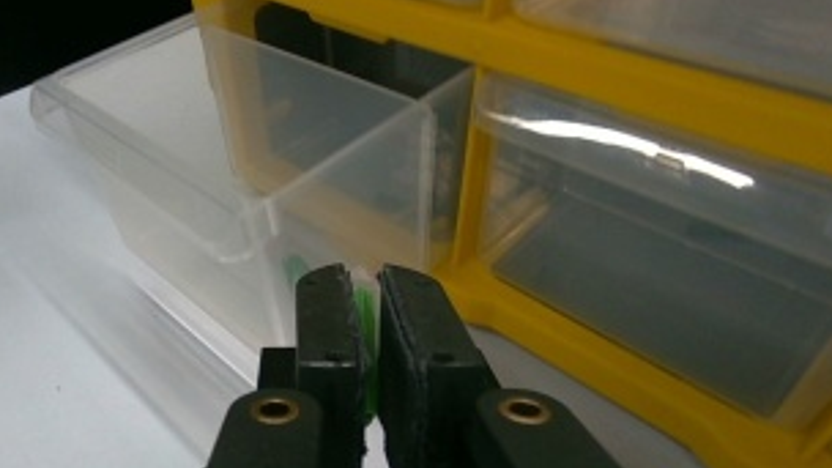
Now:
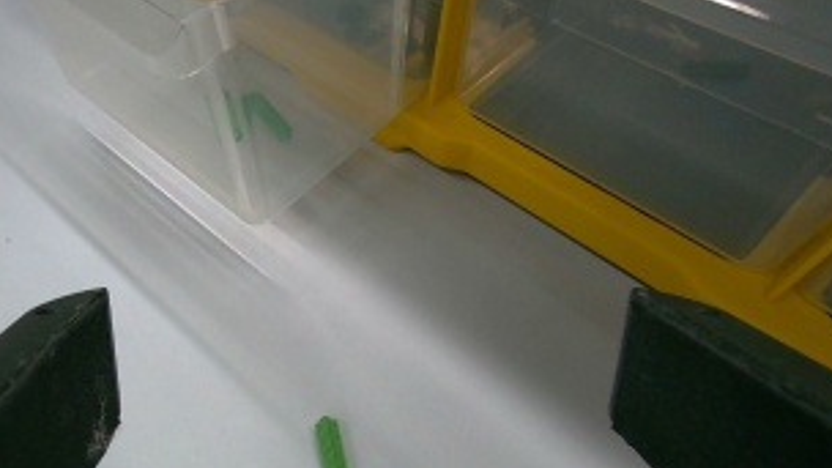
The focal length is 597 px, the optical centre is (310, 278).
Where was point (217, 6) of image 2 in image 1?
[269, 202]
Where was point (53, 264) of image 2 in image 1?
[99, 411]
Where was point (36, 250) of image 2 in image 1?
[84, 398]
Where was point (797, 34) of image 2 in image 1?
[780, 222]
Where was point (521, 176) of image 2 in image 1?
[543, 332]
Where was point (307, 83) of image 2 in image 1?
[343, 254]
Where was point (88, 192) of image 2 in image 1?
[135, 342]
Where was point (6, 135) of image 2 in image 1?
[63, 287]
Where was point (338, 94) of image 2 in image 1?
[370, 261]
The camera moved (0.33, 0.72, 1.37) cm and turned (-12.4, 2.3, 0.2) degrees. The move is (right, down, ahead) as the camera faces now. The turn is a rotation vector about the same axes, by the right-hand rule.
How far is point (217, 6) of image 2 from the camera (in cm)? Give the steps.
In image 1: (269, 202)
Lens distortion: small
With the camera's turn undone = (269, 202) rotated by (12.4, -2.3, -0.2) degrees = (241, 64)
Parallax in y = 64 - 6 = 58 px
Pixels from centre = 64 - 278 = -214 px
Depth = (focal length * move down - pixels from centre * move ahead) / parallax = (597 * 0.72 - (-214) * 1.37) / 58 = (429.84 - (-293.18)) / 58 = 723.02 / 58 = 12.5 cm
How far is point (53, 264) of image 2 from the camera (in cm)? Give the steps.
In image 1: (99, 411)
Lens distortion: small
With the camera's turn undone = (99, 411) rotated by (12.4, -2.3, -0.2) degrees = (77, 281)
Parallax in x = 77 - 53 = 24 px
Pixels from centre = 77 - 310 = -233 px
Depth = (focal length * move right - pixels from centre * move ahead) / parallax = (597 * 0.33 - (-233) * 1.37) / 24 = (197.01 - (-319.21)) / 24 = 516.22 / 24 = 21.5 cm
